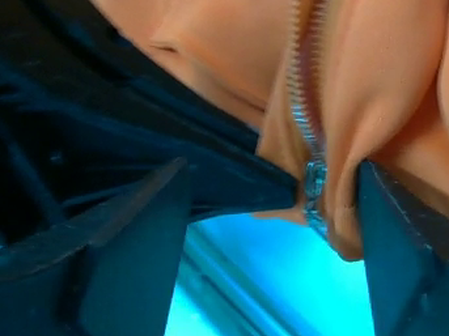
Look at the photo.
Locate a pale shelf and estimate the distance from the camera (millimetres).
Pale shelf not visible
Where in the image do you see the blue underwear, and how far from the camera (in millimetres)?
Blue underwear not found
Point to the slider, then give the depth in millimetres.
316,183, 177 mm
